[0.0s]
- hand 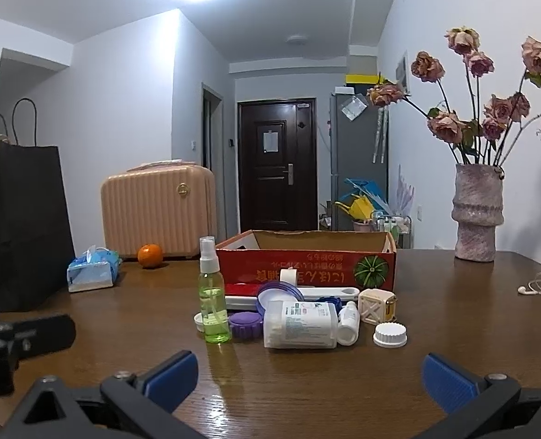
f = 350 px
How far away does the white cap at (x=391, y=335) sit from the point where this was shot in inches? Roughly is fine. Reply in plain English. 14 inches, roughly.
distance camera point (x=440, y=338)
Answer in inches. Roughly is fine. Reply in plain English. Looks like 15 inches.
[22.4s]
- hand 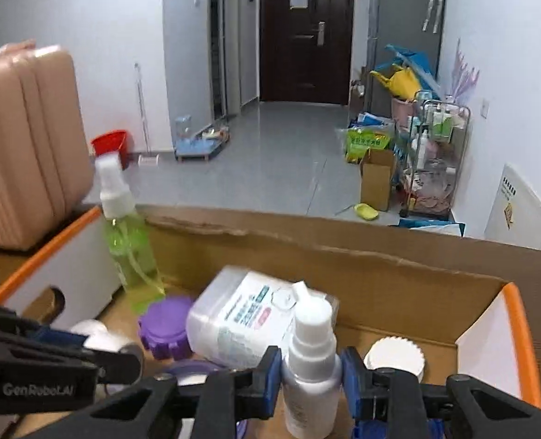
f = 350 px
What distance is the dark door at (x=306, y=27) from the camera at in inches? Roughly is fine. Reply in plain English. 153 inches.
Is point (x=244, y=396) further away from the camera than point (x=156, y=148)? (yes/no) No.
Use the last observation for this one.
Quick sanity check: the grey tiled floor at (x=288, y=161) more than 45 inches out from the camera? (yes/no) Yes.
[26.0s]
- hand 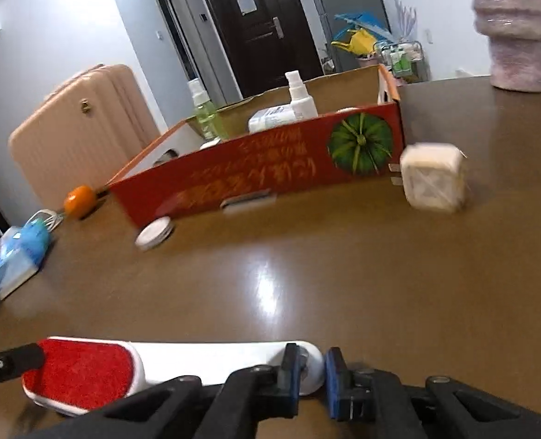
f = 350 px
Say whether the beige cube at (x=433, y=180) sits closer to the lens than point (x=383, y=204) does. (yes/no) Yes.
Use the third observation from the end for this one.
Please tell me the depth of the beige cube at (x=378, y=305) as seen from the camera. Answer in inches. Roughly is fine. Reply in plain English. Close to 17 inches.
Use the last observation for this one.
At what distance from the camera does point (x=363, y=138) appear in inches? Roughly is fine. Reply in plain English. It's about 11 inches away.
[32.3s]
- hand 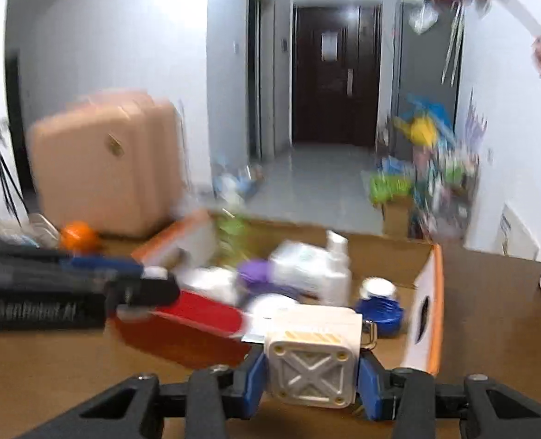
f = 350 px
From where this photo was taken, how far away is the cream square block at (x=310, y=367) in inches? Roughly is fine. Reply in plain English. The camera is 5 inches from the cream square block at (x=310, y=367).
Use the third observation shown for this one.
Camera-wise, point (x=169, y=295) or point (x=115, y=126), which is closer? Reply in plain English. Point (x=169, y=295), it seems.
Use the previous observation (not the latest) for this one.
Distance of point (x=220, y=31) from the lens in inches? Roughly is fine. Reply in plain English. It's 168 inches away.
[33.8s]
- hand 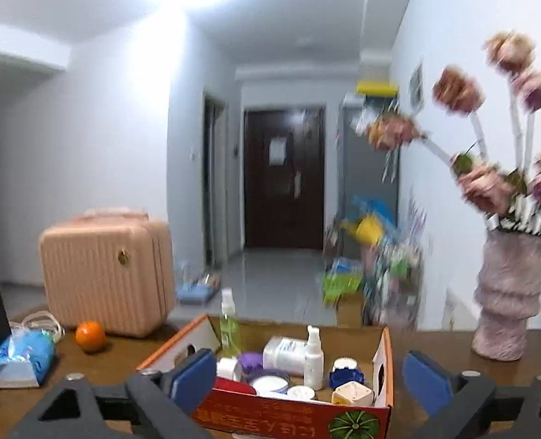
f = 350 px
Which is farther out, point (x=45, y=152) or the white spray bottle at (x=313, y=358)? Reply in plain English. The more distant is point (x=45, y=152).
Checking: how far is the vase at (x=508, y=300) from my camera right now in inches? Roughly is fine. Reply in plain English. That's 19 inches.
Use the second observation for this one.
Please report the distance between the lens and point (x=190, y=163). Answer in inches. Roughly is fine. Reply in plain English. It's about 106 inches away.
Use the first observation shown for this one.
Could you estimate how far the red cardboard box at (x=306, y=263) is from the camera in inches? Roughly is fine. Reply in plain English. I'd estimate 23 inches.
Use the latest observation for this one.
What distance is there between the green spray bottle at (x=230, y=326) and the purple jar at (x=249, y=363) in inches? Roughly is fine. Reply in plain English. They're about 3 inches apart.
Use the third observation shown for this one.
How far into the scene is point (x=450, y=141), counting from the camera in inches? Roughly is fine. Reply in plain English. Close to 13 inches.
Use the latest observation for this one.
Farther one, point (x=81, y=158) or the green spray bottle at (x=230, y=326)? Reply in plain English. Looks like point (x=81, y=158).
